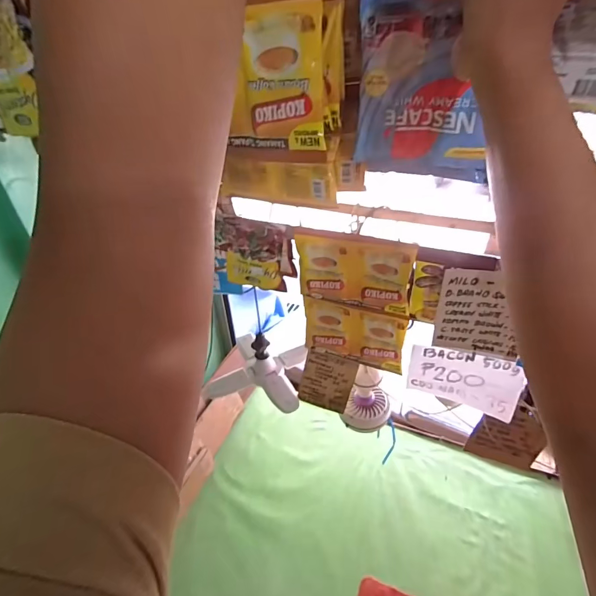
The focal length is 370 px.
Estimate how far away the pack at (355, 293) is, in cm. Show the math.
Endpoints: (358, 236), (359, 363)
Actual size ≈ 18.5 cm
Apparent size = sqrt((359 - 358)^2 + (363 - 236)^2) = 127 px
Distance from the camera = focal length * actual size / apparent size = 370 * 18.5 / 127 = 53.9 cm
